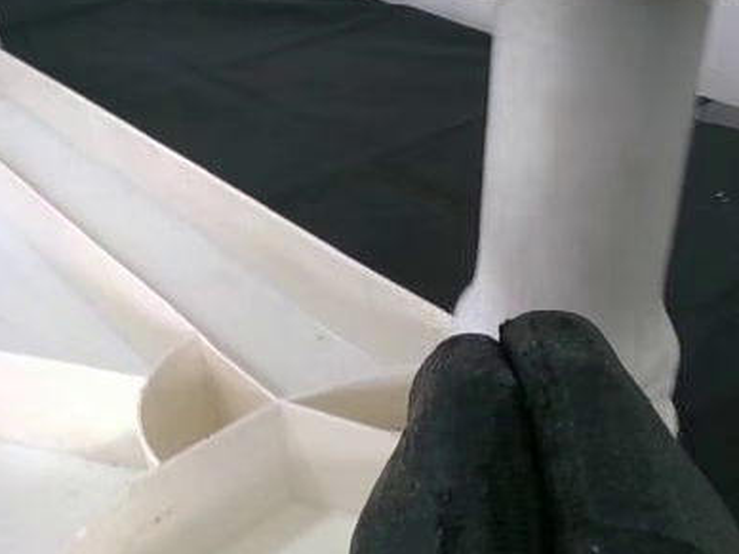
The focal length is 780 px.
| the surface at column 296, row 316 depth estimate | 10.8 inches |
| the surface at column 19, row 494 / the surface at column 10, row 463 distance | 0.5 inches |
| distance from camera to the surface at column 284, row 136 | 18.8 inches |
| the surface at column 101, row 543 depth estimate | 6.6 inches |
